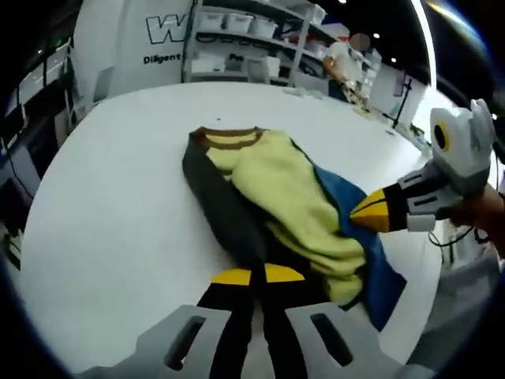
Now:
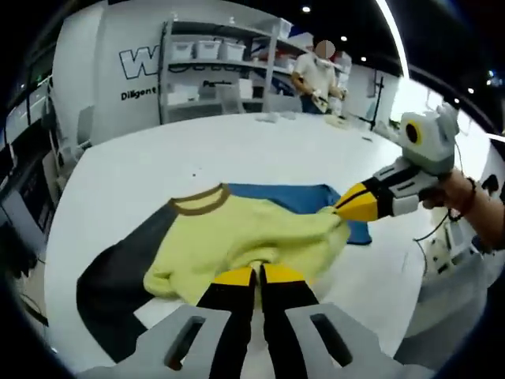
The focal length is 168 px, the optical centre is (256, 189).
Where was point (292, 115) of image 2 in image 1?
[319, 95]
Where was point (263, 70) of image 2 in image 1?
[293, 51]
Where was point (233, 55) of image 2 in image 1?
[263, 32]
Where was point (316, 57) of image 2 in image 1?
[350, 47]
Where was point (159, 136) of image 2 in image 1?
[181, 92]
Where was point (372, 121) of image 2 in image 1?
[395, 119]
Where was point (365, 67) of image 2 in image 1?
[394, 68]
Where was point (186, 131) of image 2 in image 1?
[211, 89]
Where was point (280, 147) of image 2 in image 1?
[308, 116]
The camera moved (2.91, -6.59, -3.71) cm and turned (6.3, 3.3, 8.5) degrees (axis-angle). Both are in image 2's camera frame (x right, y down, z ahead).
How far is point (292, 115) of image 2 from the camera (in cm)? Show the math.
In image 1: (319, 95)
Lens distortion: too large to triangulate
Depth ≈ 107.8 cm
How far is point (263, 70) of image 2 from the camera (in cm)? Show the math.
In image 1: (293, 51)
Lens distortion: too large to triangulate
Depth ≈ 244.5 cm
